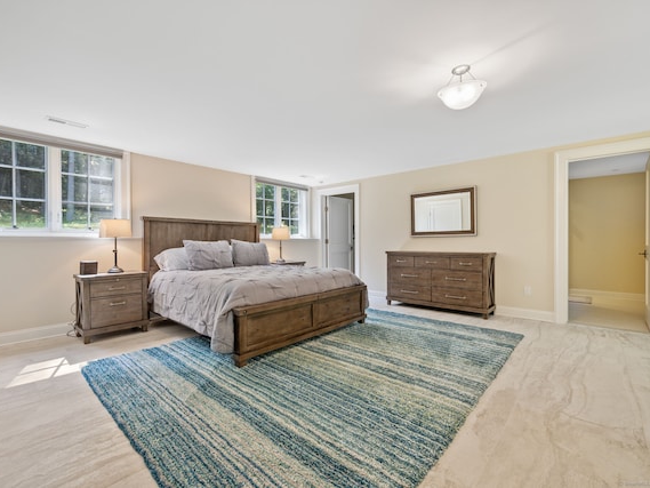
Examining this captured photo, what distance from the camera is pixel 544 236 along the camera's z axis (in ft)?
13.1

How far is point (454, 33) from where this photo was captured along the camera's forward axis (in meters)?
1.78

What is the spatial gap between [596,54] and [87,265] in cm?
469

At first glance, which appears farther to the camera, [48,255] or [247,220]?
[247,220]

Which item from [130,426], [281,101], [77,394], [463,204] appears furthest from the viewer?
[463,204]

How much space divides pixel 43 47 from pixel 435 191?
181 inches

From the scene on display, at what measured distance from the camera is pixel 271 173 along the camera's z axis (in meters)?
5.18

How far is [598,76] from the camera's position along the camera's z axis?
2.28 metres

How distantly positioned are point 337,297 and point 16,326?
10.9 ft

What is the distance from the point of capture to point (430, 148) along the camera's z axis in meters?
3.94

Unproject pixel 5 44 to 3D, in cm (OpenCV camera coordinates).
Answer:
(-190, -119, 175)

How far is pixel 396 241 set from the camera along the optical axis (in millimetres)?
5324

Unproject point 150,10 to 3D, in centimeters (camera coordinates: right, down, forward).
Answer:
(-90, -120, 155)

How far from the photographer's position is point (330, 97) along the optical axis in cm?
254

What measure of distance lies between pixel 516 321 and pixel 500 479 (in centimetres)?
309

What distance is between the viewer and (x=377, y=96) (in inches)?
99.7

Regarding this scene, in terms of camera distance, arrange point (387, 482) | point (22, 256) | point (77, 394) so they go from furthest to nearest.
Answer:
point (22, 256) → point (77, 394) → point (387, 482)

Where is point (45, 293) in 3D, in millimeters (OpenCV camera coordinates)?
(-3019, 530, 3189)

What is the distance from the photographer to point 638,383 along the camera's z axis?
2.24m

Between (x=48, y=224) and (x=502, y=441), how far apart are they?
446cm

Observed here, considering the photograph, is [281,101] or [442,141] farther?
[442,141]

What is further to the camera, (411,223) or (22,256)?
(411,223)

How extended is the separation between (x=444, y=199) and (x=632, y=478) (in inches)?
151
